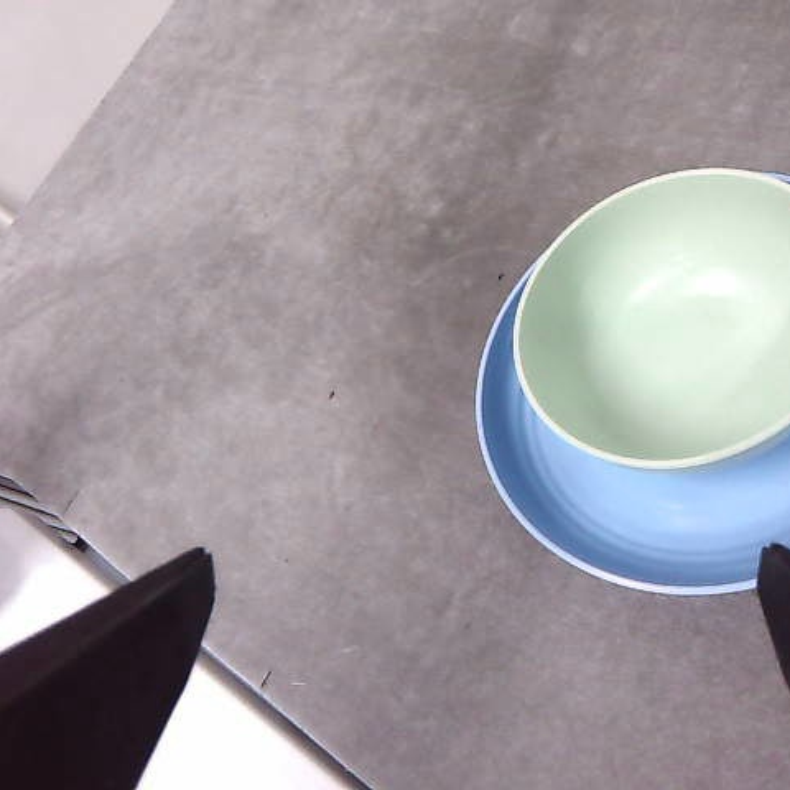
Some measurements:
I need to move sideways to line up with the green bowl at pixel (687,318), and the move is ten centimetres right.
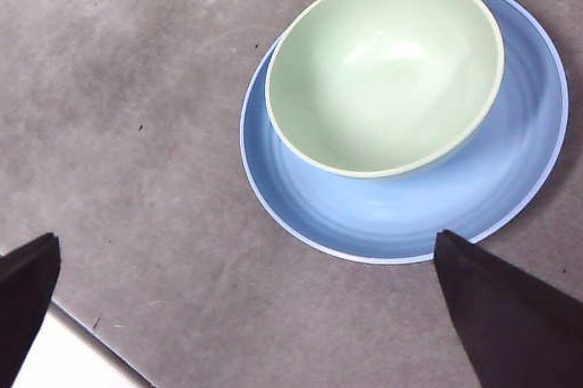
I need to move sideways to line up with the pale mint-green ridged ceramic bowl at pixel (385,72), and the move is ten centimetres right.
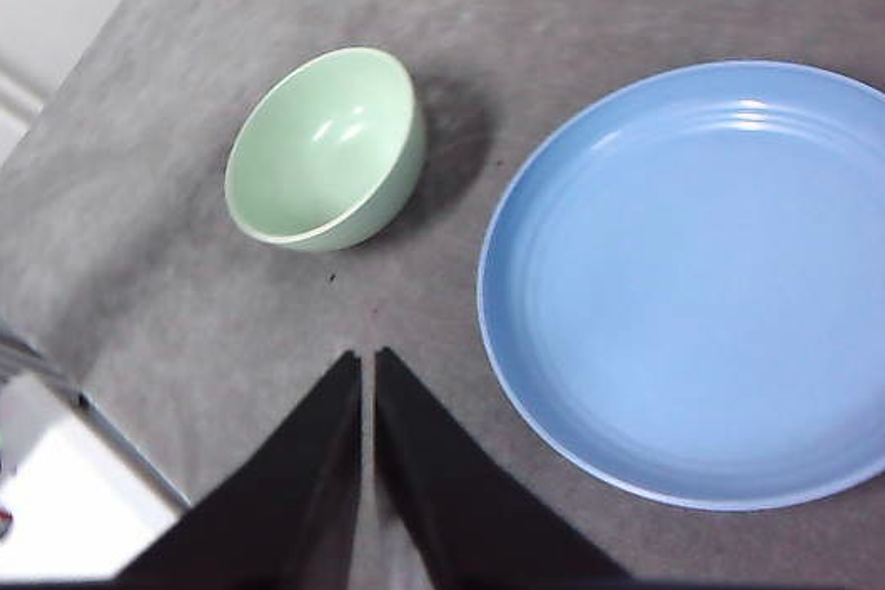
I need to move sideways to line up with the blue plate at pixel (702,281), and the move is fifteen centimetres right.
